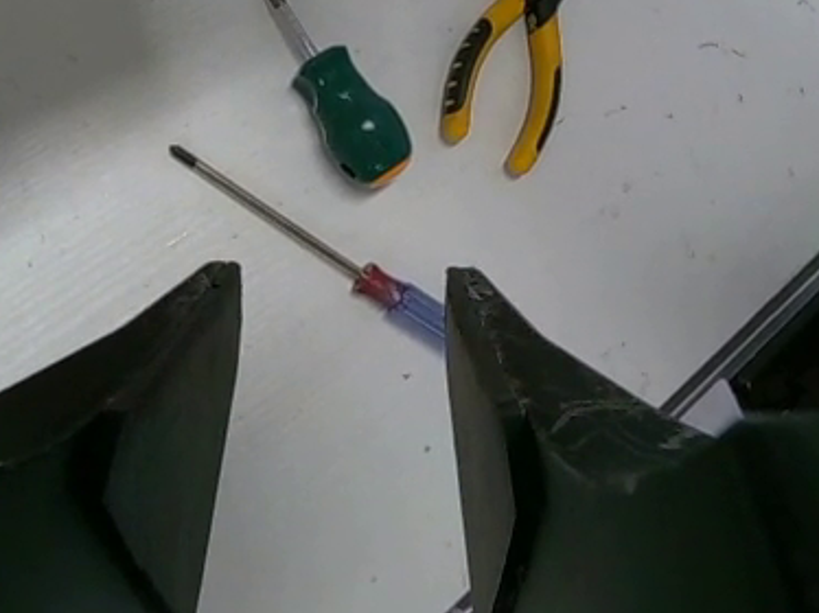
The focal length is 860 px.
To line up with the thin screwdriver at 419,311, the gripper should sidestep right.
Vertical direction of the stubby green-handled screwdriver at 366,136 from the thin screwdriver at 419,311 in the frame: up
